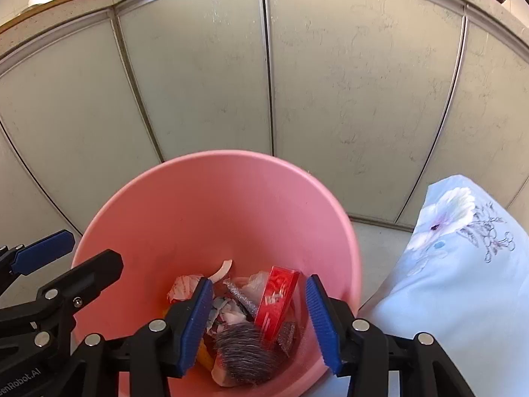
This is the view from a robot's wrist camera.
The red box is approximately 3.0 cm in width.
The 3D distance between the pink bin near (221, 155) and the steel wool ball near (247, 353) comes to 19.9 cm.
